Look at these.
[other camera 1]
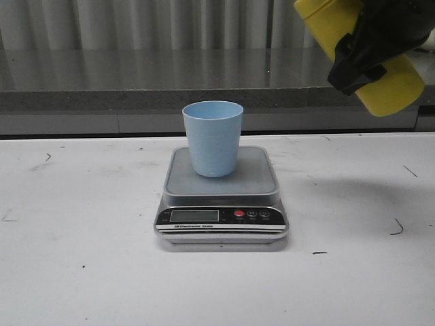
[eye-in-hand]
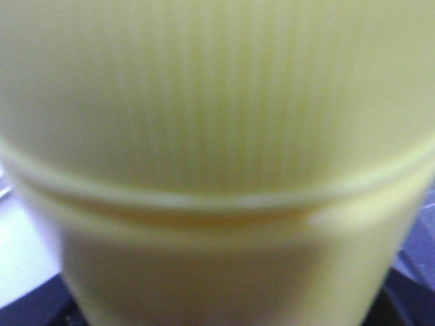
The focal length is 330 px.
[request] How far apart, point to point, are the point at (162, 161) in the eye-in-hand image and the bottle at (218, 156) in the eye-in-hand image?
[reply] 0.020 m
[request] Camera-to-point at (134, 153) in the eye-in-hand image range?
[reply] 0.123 m
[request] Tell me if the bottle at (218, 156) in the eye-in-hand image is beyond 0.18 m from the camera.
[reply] no
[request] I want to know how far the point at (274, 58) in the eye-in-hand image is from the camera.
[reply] 0.121 m
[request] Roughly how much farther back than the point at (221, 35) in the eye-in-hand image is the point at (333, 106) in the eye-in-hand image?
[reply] 0.036 m
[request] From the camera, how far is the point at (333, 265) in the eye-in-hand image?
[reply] 0.117 m
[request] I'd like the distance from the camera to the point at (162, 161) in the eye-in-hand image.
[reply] 0.119 m
